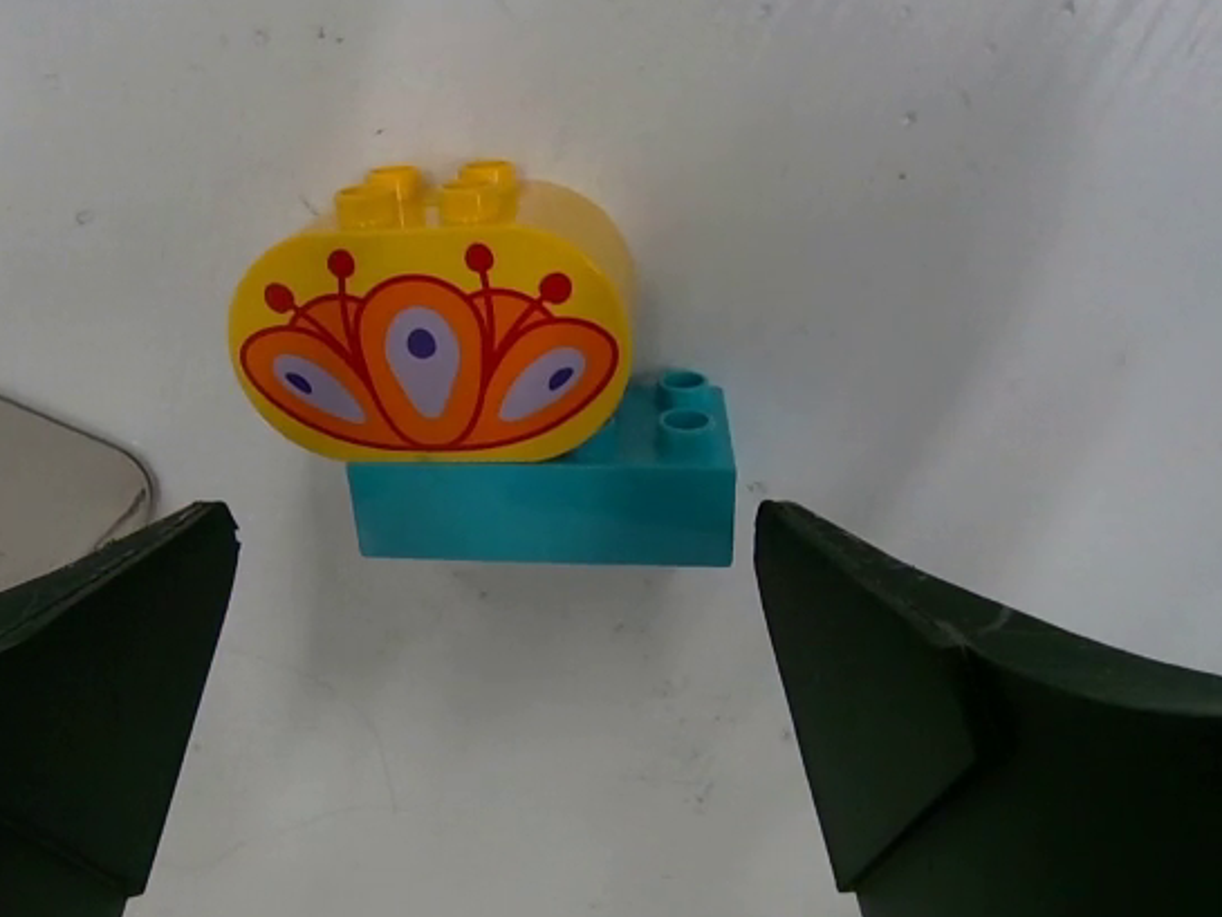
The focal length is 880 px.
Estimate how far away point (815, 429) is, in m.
0.16
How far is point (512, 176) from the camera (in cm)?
14.4
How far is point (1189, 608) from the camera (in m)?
0.17
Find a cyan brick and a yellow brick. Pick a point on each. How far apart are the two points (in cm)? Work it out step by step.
Cyan brick: at (550, 501), depth ≈ 14.1 cm
Yellow brick: at (433, 346), depth ≈ 13.1 cm
Offset in the image plane ≈ 3.0 cm
Depth offset = 14.1 - 13.1 = 1.0 cm
Total distance = √(offset in the image plane² + depth offset²) = √(3.0² + 1.0²) = 3.2 cm
